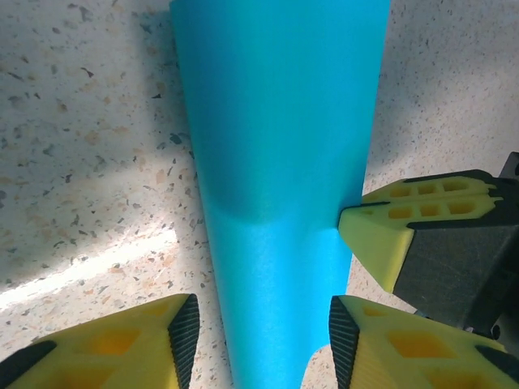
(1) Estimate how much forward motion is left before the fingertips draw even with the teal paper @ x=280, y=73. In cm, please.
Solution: about 4.1 cm
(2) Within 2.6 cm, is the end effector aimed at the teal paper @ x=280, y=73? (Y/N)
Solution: N
